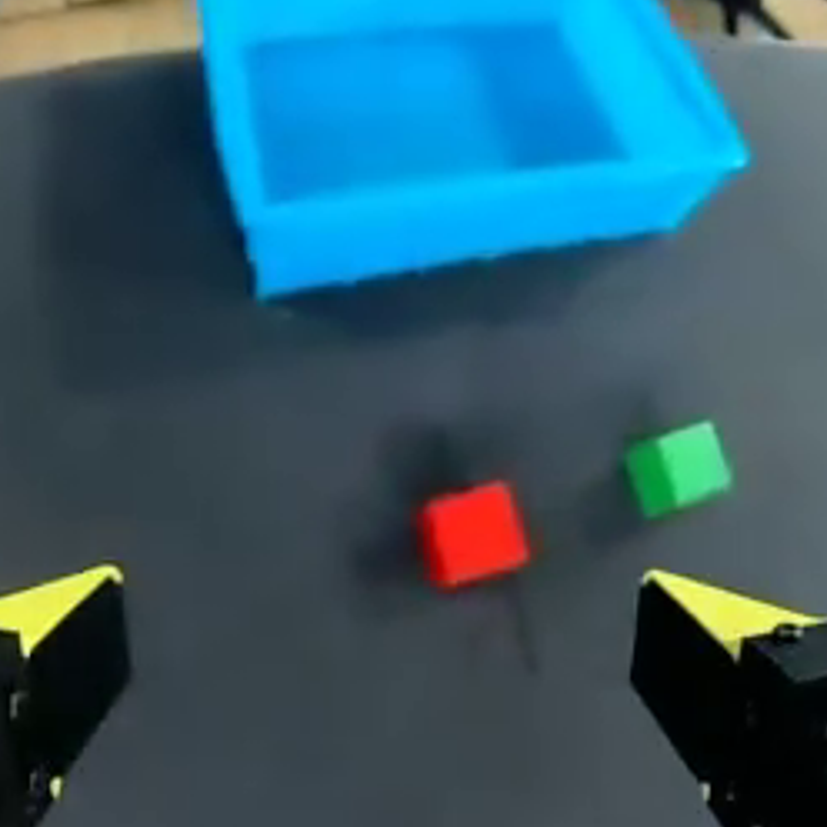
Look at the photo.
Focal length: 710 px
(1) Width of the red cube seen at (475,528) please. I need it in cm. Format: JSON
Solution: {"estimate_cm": 3.8}
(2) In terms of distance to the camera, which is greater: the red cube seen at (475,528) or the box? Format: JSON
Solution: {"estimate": "box"}
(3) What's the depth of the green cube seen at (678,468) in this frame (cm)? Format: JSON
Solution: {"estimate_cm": 26.7}
